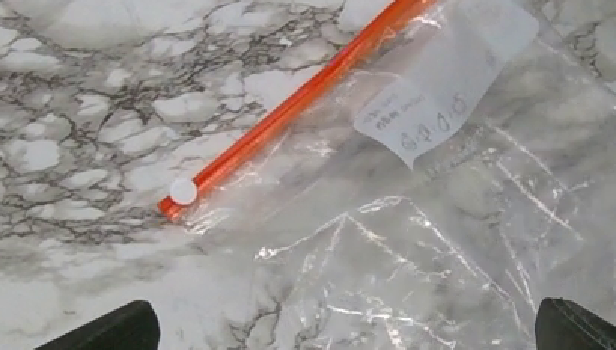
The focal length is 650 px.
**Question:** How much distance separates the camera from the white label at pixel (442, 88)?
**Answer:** The camera is 45.0 cm from the white label at pixel (442, 88).

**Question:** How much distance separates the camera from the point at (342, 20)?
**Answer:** The camera is 47.1 cm from the point at (342, 20).

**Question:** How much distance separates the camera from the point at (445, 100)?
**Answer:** The camera is 44.5 cm from the point at (445, 100).

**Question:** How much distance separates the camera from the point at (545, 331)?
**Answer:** The camera is 14.3 cm from the point at (545, 331).

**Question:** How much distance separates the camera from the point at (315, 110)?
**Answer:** The camera is 43.4 cm from the point at (315, 110).

